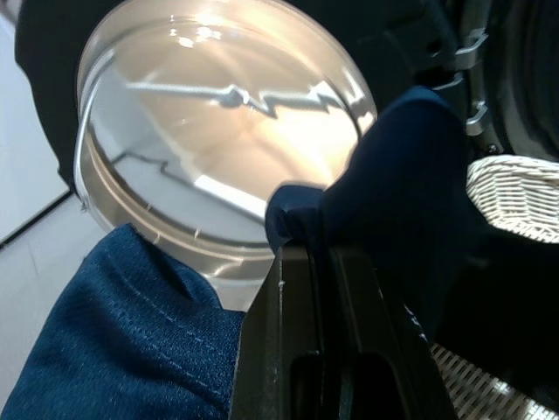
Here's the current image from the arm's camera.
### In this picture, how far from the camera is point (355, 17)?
It's about 23.2 cm away.

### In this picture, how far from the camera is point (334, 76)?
It's about 24.8 cm away.

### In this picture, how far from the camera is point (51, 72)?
It's about 28.3 cm away.

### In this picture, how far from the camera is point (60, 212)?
It's about 140.3 cm away.

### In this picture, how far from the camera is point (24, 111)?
It's about 125.3 cm away.

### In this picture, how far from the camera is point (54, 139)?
It's about 33.7 cm away.

